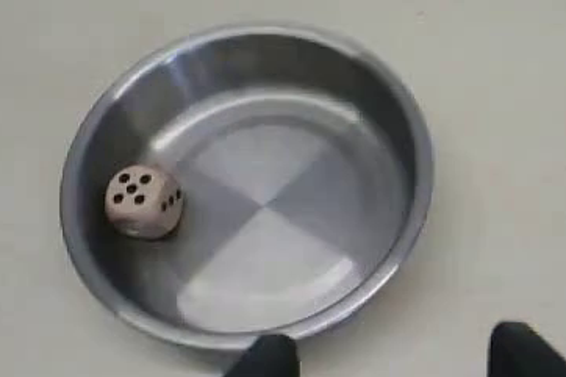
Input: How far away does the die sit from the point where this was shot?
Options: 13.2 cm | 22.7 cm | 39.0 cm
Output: 39.0 cm
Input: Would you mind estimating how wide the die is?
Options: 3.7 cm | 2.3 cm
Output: 3.7 cm
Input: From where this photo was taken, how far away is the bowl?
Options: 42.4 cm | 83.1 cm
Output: 42.4 cm
